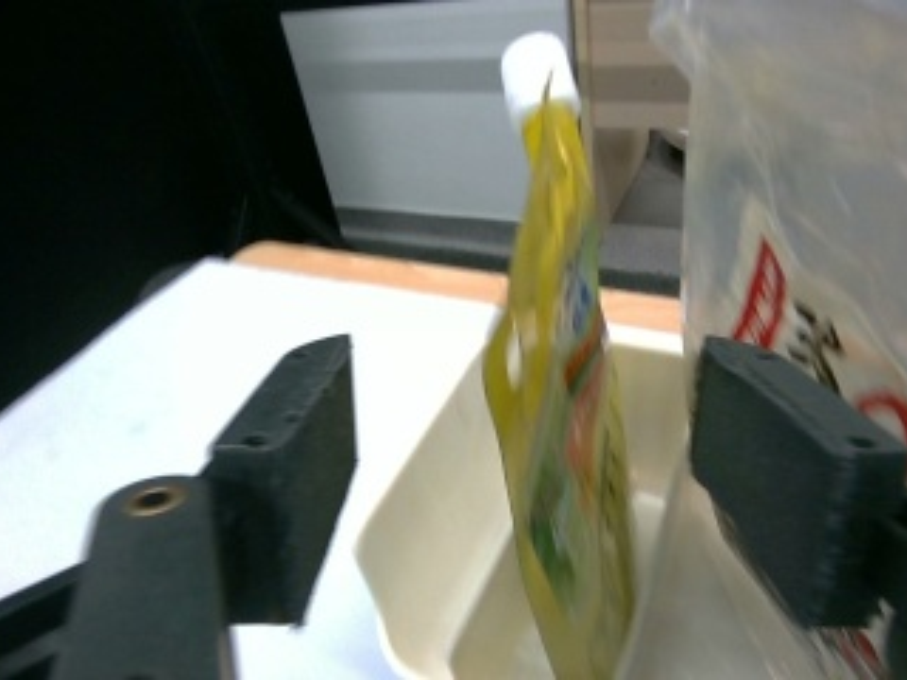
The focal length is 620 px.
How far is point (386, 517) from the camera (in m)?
0.22
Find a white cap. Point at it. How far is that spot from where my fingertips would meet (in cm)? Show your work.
Where the fingertips would meet: at (520, 375), depth ≈ 11.2 cm
White cap: at (534, 58), depth ≈ 16.7 cm
Forward = object depth − fingertip depth = 16.7 − 11.2 = 5.5 cm
Right of the fingertips ≈ 0.8 cm
Down from the fingertips ≈ -8.3 cm
Total distance = √(forward² + right² + down²) = √(5.5² + 0.8² + (-8.3)²) = 10.0 cm
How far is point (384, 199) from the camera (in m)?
1.72
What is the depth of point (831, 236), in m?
0.11
